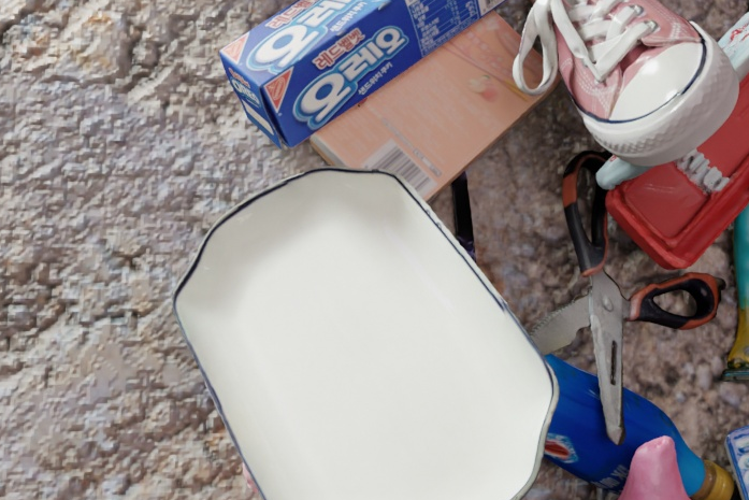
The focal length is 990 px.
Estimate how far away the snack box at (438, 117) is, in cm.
65.8
